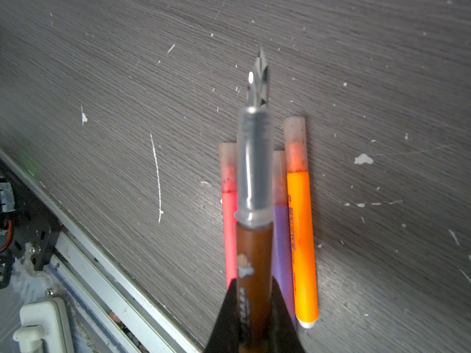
the orange pen real width = 1.5 centimeters
lens-to-orange pen distance = 13.9 centimeters
